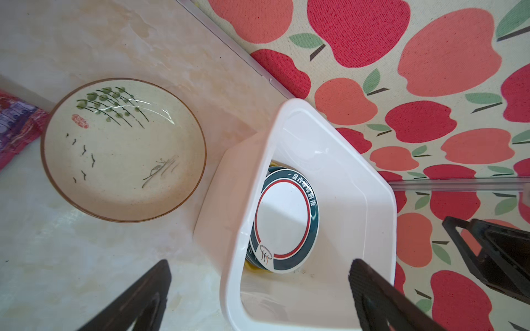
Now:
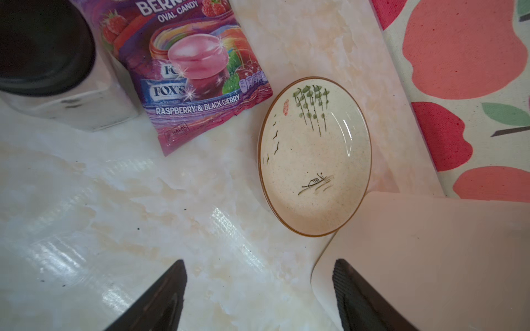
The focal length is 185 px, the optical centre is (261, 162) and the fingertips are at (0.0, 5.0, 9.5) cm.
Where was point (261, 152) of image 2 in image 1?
[59, 178]
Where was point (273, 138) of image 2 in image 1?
[81, 154]
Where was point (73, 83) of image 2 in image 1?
out of view
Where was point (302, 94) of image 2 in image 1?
[93, 102]
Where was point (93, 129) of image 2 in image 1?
out of view
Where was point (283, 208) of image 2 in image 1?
[126, 209]
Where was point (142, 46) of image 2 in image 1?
out of view
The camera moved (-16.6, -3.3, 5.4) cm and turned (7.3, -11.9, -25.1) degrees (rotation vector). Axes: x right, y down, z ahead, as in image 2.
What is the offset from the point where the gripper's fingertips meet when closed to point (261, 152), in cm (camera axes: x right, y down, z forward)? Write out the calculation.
In image 1: (59, 178)
Lens distortion: small
With the camera's turn undone = (59, 178) rotated by (-7.3, 11.9, 25.1) degrees = (134, 131)
Disparity in x = 134 - 261 = -127 px
Pixels from centre = 134 - 261 = -127 px
Depth = (focal length · move right - pixels from centre · move ahead) / disparity = (185 · (-16.6) - (-127) · 5.4) / (-127) = (-3071 - (-685.8)) / (-127) = -2385.2 / (-127) = 18.8 cm
Right of the camera = (x - centre x) · depth / focal length = (261 - 261) · 18.8 / 185 = 0.0 cm
Down from the camera = (y - centre y) · depth / focal length = (152 - 162) · 18.8 / 185 = -1.0 cm
Offset = (right, down, depth) - fingertips = (0.0, -1.0, 18.8) - (0.0, 5.0, 9.5) = (0.0, -6.0, 9.3) cm
Would closing now pinch that exact spot? no
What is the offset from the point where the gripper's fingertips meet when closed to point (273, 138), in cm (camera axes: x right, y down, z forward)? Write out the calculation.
In image 1: (81, 154)
Lens distortion: small
With the camera's turn undone = (81, 154) rotated by (-7.3, 11.9, 25.1) degrees = (157, 120)
Disparity in x = 157 - 273 = -116 px
Pixels from centre = 157 - 261 = -104 px
Depth = (focal length · move right - pixels from centre · move ahead) / disparity = (185 · (-16.6) - (-104) · 5.4) / (-116) = (-3071 - (-561.6)) / (-116) = -2509.4 / (-116) = 21.6 cm
Right of the camera ≈ 1.3 cm
Down from the camera ≈ -2.6 cm
Offset = (right, down, depth) - fingertips = (1.3, -2.6, 21.6) - (0.0, 5.0, 9.5) = (1.3, -7.6, 12.1) cm
Would closing now pinch that exact spot? no
